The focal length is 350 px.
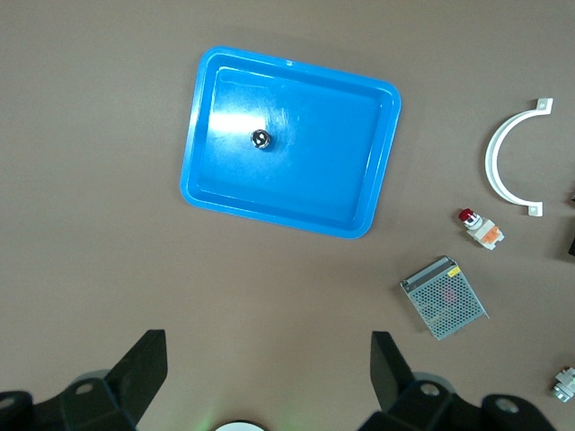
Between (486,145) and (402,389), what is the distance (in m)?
0.604

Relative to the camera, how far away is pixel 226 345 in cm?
66.9

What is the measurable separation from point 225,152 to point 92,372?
1.655ft

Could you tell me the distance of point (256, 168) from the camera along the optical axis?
610mm

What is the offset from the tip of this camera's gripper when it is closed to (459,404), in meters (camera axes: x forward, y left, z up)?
(-0.060, -0.061, 0.006)

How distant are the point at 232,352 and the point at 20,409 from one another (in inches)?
24.14

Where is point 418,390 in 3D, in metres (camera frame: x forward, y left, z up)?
(0.106, -0.039, -0.052)

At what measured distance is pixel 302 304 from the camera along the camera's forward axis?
65.4 cm

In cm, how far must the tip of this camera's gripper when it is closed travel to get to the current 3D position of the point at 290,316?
50.9

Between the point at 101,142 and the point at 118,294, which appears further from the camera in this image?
the point at 118,294

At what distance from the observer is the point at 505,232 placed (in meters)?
0.627

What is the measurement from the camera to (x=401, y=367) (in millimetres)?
119

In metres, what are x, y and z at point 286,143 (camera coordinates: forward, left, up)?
(0.602, 0.007, 0.132)

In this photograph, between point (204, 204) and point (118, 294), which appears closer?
point (204, 204)

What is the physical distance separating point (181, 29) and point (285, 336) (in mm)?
573

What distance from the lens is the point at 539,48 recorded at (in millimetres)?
573

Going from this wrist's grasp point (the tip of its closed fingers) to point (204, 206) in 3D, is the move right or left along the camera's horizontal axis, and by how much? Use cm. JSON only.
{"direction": "left", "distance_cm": 13.7}

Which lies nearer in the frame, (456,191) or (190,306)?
(456,191)

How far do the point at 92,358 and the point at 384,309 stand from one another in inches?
22.56

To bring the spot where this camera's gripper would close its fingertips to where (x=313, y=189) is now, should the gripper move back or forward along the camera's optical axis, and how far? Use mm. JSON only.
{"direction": "forward", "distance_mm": 451}

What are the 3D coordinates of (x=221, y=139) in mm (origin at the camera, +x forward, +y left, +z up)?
(601, 119, 138)

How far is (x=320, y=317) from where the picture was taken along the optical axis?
2.159ft

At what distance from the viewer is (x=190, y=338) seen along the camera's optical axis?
0.668 meters

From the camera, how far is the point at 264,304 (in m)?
0.654

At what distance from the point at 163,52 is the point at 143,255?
355 mm
